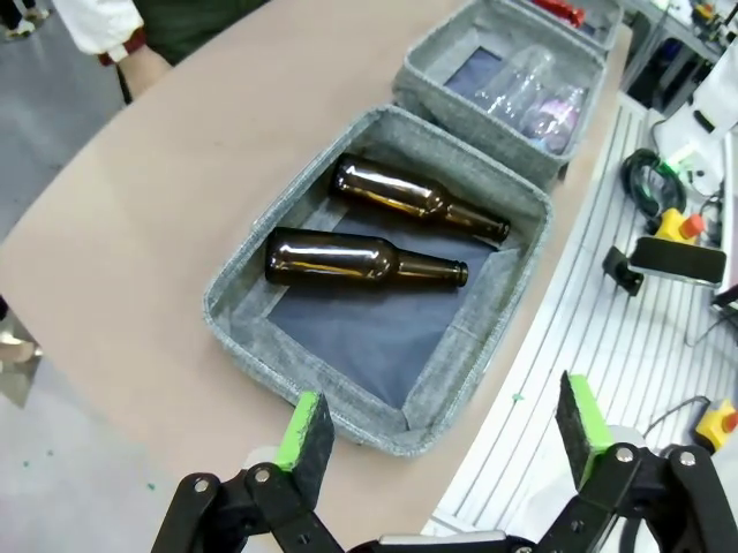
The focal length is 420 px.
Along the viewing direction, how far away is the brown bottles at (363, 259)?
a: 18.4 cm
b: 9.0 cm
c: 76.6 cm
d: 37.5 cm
d: 37.5 cm
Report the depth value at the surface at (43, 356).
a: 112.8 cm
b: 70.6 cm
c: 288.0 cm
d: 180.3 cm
a: 112.8 cm
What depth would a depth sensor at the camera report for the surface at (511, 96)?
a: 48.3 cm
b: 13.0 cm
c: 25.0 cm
a: 48.3 cm
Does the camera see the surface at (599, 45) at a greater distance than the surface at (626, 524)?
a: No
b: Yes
b: Yes
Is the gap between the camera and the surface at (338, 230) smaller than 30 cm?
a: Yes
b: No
b: No
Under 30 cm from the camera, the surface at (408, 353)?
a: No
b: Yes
a: No
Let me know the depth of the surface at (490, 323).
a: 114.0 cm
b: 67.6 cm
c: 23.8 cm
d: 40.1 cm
d: 40.1 cm
